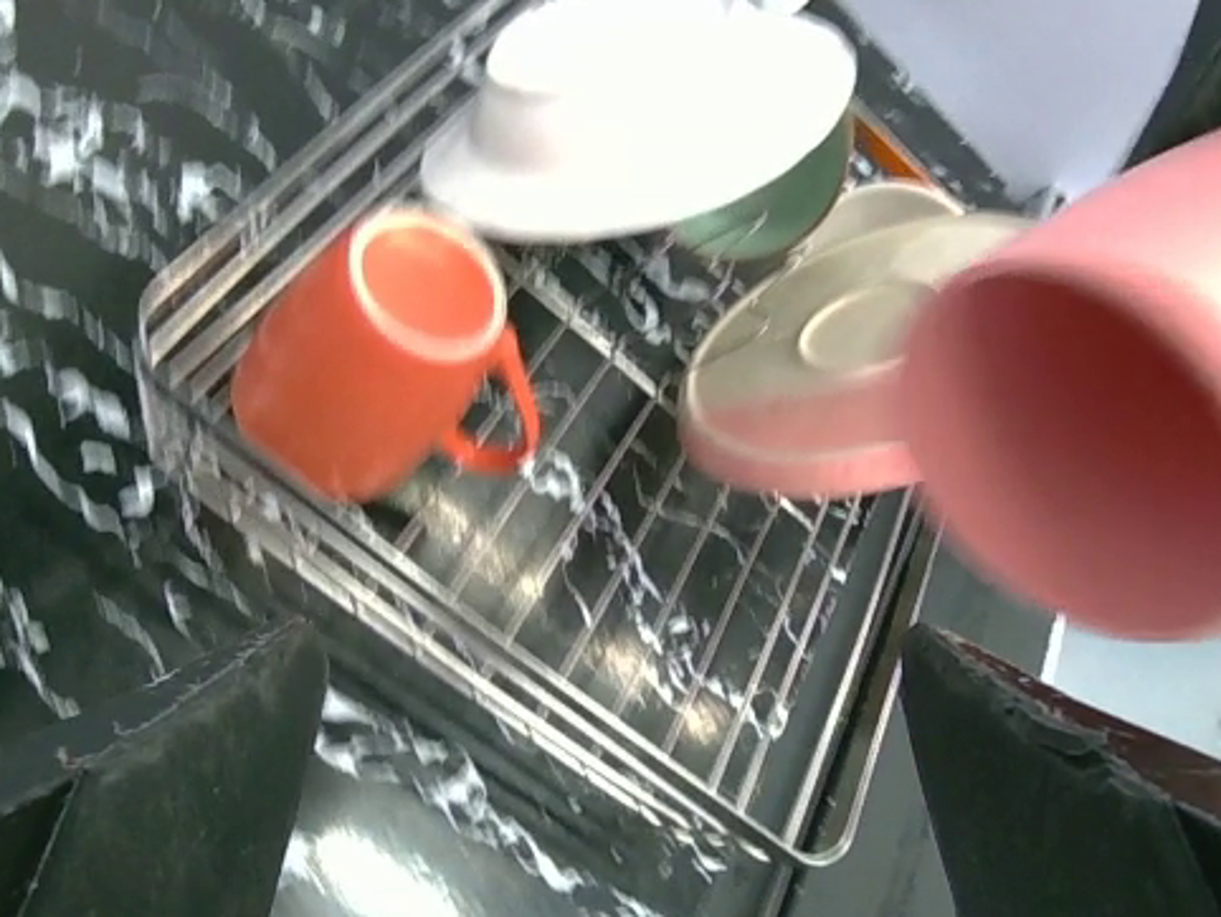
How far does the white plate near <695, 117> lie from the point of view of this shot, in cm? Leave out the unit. 40.3
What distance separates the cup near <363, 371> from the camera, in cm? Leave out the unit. 33.1
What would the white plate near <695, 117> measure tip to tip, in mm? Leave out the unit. 195
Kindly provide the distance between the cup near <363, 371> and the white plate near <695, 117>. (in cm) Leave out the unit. 17.9
